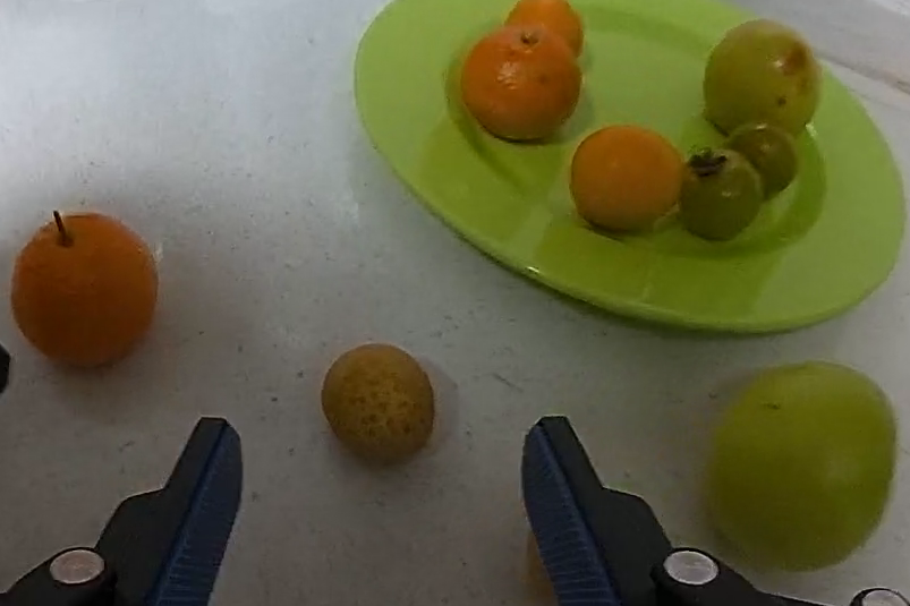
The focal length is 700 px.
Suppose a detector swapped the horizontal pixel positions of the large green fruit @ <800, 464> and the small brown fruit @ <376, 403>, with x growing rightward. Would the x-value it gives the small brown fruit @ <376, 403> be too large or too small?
too large
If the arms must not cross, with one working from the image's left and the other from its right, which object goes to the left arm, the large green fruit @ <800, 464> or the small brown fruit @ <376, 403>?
the small brown fruit
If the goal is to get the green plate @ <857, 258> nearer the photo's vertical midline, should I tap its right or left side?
right
